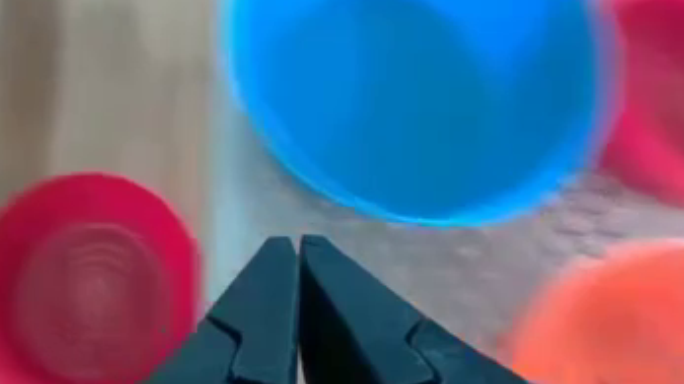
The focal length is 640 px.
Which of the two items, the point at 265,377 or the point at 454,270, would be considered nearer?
the point at 265,377

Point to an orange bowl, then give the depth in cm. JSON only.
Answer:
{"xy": [665, 320], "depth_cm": 20.6}

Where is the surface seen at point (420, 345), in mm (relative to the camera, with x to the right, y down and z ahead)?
(8, 16, 70)

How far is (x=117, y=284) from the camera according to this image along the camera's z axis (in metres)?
0.34

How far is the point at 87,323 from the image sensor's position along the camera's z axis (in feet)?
1.08

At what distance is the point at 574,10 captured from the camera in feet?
0.69

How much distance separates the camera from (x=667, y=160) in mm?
228

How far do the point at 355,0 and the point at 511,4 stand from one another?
0.05 metres

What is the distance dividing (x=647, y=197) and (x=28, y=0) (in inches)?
13.49

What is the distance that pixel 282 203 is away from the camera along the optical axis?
0.721ft

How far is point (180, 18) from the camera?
38.6 cm

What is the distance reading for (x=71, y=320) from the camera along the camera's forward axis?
32.7cm

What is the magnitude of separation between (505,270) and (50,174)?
0.25m

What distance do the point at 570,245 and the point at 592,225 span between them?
0.46 inches

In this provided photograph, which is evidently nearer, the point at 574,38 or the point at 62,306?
the point at 574,38

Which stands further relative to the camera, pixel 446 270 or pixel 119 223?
pixel 119 223

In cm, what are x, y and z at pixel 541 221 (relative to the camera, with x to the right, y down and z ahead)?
(6.9, 1.0, 24.2)

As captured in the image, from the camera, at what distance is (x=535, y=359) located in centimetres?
18.7
